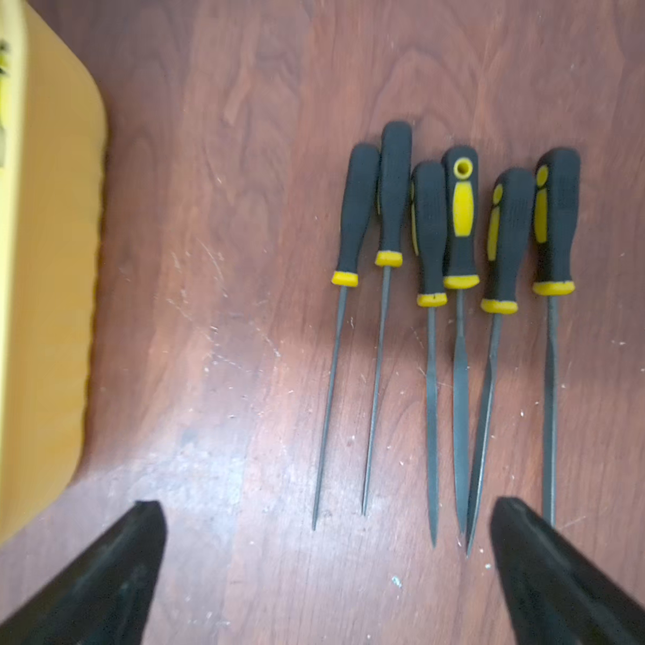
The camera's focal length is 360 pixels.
**in my own camera frame should I move up or down so I'm pointing straight at the shallow yellow plastic storage box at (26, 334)**
Up.

**How far must I translate sideways so my jaws align with the shallow yellow plastic storage box?**
Something like 11cm left.

**Compute the distance along the gripper's forward axis from the finger tips to the shallow yellow plastic storage box.**
Something like 5cm.

